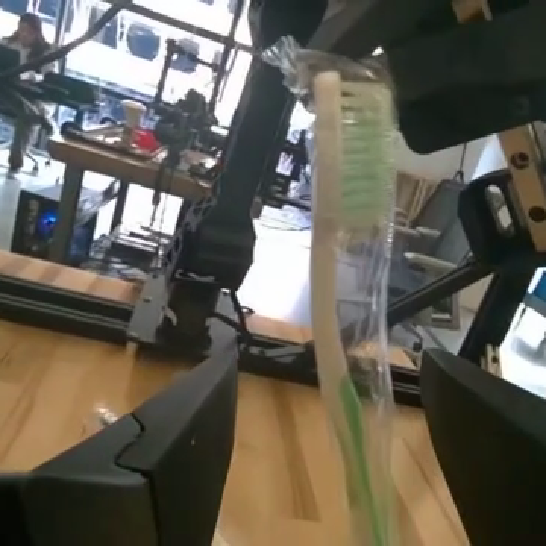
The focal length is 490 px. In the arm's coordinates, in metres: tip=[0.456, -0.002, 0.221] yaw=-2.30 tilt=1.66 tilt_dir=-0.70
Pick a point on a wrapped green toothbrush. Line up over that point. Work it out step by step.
Wrapped green toothbrush: pixel (351, 288)
Where the gripper would land: (335, 363)
Gap right in the image ≈ -0.003 m
Gap up in the image ≈ -0.004 m
Image right, in the arm's axes = (cos(yaw), sin(yaw)) = (cos(-2.30), sin(-2.30)) = (-0.666, -0.746)
Image up, in the arm's axes = (-sin(yaw), cos(yaw)) = (0.746, -0.666)
Move = gap right · image right + gap up · image up = -0.003 · (-0.666, -0.746) + (-0.004) · (0.746, -0.666) = (-0.001, 0.005) m
New position = tip + move = (0.456, -0.002) + (-0.001, 0.005) = (0.455, 0.003) m
Length of the move = √((-0.001)² + 0.005²) = 0.005 m
Lined up already (within 0.02 m)? 0.005 < 0.02, so yes
